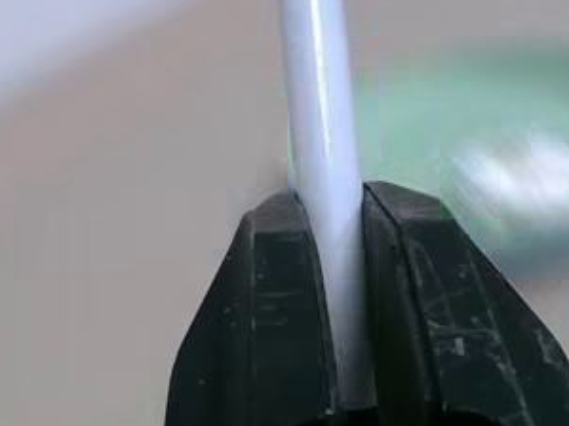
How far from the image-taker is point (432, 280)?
0.240ft

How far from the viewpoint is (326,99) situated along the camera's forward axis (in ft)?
0.309

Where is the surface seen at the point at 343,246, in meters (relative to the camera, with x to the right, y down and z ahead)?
(0.007, 0.004, 0.091)

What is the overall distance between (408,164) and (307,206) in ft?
1.013

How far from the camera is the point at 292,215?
0.279 ft

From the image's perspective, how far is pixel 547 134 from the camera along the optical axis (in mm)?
386

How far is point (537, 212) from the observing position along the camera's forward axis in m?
0.344

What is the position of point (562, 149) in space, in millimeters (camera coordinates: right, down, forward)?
(137, -32, 374)

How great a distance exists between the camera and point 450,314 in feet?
0.228

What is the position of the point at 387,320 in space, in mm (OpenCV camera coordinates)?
(10, 11, 77)

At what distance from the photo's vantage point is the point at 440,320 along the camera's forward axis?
0.226 feet

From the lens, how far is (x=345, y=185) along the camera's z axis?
9.2cm

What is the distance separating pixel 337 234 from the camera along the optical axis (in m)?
0.091
